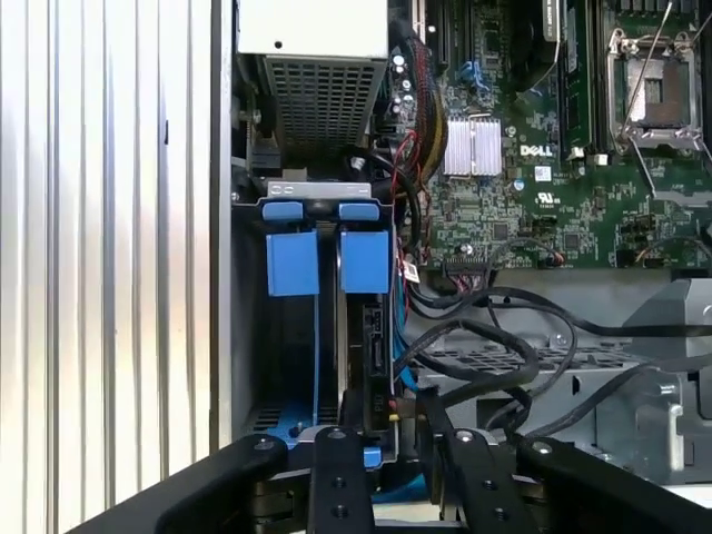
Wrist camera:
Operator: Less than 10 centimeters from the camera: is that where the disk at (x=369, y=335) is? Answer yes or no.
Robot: no
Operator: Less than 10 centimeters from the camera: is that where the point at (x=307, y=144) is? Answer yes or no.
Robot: no
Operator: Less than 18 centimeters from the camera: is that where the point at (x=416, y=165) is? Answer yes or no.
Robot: no
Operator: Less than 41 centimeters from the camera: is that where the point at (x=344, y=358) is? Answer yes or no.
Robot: yes
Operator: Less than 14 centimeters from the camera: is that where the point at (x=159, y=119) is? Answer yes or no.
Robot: no
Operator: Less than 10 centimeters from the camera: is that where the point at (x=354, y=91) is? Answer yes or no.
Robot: no
